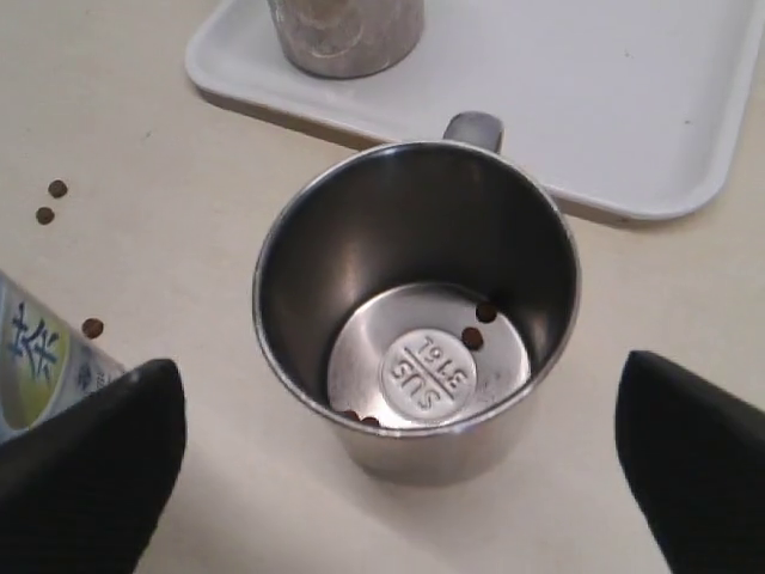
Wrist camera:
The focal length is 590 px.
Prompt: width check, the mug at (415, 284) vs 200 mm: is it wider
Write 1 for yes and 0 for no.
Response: 0

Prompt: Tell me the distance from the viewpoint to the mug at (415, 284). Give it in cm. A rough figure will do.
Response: That's 24 cm.

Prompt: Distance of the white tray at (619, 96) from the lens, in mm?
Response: Roughly 291 mm from the viewpoint.

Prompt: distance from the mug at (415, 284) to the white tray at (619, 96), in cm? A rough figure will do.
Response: About 15 cm apart.

